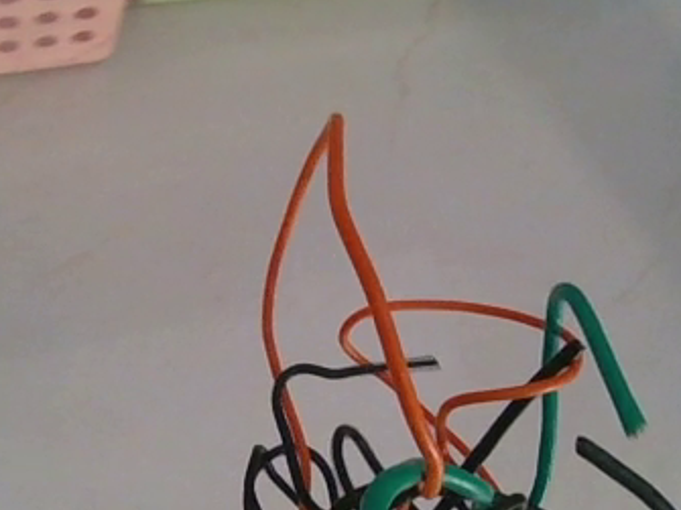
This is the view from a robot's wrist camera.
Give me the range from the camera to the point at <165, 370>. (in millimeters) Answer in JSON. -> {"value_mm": 308}
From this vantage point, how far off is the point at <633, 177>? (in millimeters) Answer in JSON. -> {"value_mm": 439}
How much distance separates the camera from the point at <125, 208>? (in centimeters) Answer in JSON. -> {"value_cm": 32.8}
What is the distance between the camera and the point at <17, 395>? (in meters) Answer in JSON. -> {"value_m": 0.285}
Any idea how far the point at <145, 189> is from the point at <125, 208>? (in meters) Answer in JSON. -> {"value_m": 0.012}
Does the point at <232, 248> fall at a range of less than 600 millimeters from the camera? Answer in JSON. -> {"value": true}
